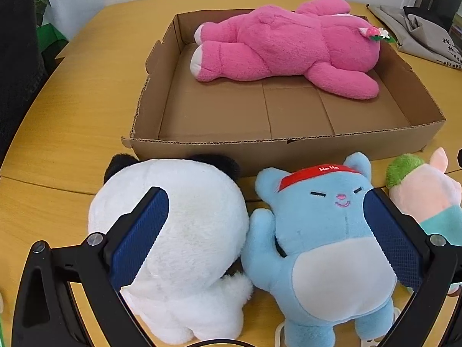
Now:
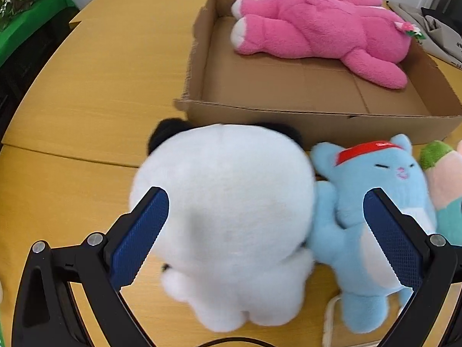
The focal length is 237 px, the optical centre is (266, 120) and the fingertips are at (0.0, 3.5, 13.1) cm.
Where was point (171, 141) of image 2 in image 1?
[112, 177]
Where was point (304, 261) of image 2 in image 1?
[240, 287]
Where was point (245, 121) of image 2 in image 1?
[181, 154]
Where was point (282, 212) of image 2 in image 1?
[198, 243]
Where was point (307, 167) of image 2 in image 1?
[235, 197]
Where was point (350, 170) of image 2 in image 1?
[286, 198]
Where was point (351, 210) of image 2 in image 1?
[286, 239]
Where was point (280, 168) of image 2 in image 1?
[200, 201]
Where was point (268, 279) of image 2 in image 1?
[196, 301]
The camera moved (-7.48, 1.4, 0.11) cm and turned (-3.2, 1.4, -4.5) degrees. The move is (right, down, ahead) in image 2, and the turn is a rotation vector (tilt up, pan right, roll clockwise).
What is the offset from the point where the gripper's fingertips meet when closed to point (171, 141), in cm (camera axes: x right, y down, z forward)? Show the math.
Match in image 1: (112, 177)
Lens distortion: too large to triangulate
Depth ≈ 18.2 cm
Right of the camera ≈ -7.8 cm
Down from the camera ≈ 1.7 cm
From the fingertips = (right, down, depth) - fingertips = (-7.8, 1.7, 18.2) - (0.0, 3.5, 13.1) = (-7.8, -1.8, 5.1) cm
Between the fingers? no
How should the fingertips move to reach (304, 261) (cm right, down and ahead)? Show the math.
Match in image 1: (240, 287)
Lens distortion: too large to triangulate
Depth ≈ 18.7 cm
Right of the camera ≈ 3.5 cm
Down from the camera ≈ 13.0 cm
From the fingertips = (right, down, depth) - fingertips = (3.5, 13.0, 18.7) - (0.0, 3.5, 13.1) = (3.5, 9.5, 5.6) cm
Between the fingers? no
